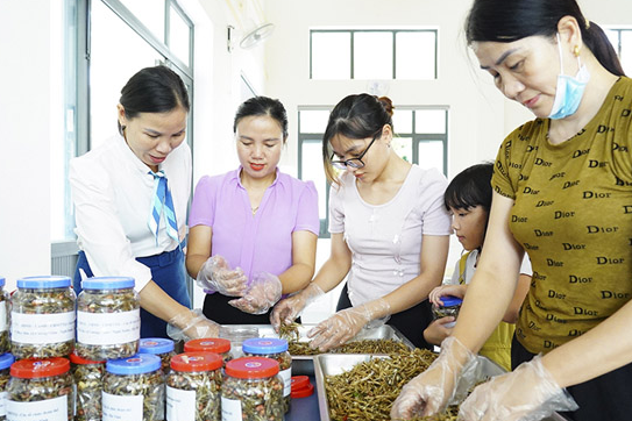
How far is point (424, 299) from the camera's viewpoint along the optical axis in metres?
1.90

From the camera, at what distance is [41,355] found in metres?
0.96

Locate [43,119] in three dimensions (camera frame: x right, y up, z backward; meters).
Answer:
(-0.85, 0.28, -1.81)

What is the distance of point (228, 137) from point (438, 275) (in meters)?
3.79

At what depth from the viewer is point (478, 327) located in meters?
1.29

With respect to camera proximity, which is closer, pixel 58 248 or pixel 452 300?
pixel 452 300

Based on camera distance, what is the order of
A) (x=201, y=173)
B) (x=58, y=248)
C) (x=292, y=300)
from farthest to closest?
(x=201, y=173) > (x=58, y=248) > (x=292, y=300)

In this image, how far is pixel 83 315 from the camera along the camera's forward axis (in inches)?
38.3

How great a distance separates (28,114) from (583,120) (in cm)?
151

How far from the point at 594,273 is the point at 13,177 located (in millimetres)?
1530

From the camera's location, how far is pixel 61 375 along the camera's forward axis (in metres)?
0.95

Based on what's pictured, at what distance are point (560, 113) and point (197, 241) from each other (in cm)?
138

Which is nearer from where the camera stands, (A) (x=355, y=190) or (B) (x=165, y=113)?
(B) (x=165, y=113)

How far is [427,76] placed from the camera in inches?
322

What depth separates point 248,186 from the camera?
213 cm

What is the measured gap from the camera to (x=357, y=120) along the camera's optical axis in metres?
1.87

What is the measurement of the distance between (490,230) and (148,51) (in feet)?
10.1

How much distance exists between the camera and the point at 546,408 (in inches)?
36.8

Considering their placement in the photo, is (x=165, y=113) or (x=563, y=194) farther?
(x=165, y=113)

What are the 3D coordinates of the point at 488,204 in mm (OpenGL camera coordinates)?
(528, 20, -1728)

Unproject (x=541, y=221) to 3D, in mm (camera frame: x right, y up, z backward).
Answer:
(449, -22, -1118)

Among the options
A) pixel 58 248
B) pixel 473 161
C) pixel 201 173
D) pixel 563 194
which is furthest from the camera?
pixel 473 161

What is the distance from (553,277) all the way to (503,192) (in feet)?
0.78
